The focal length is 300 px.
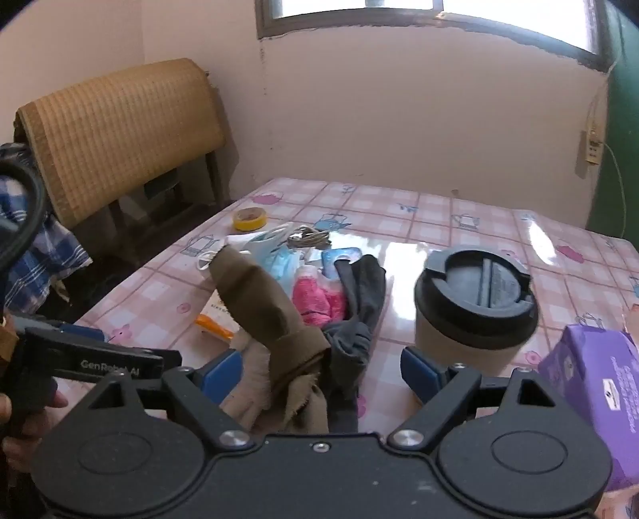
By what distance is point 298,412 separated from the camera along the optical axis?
0.617 ft

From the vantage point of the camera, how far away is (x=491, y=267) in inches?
7.02

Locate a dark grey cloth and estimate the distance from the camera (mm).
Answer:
(360,304), 281 mm

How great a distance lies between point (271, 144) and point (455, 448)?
4.551ft

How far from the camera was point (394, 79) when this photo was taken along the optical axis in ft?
2.964

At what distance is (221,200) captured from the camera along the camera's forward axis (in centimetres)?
136.3

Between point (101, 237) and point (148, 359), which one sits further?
point (101, 237)

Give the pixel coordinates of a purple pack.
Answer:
(591,383)

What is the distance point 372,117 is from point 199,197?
0.978 metres

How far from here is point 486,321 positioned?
142 millimetres

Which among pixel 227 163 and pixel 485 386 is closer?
pixel 485 386

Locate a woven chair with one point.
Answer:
(120, 132)

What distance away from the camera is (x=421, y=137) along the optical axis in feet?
3.310

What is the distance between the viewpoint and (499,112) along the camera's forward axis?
2.700 feet

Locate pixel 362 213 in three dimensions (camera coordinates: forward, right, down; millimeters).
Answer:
(516, 72, -119)

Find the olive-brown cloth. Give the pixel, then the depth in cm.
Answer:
(260, 304), 22.5 cm

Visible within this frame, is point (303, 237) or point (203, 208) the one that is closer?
point (303, 237)

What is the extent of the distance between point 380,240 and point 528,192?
0.950 m

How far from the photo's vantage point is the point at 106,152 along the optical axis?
706 millimetres

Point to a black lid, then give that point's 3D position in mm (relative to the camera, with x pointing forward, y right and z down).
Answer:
(475, 304), at (159, 91, 14)

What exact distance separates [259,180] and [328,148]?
0.397 m

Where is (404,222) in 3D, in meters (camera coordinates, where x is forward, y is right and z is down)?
(0.481, 0.139, -0.098)
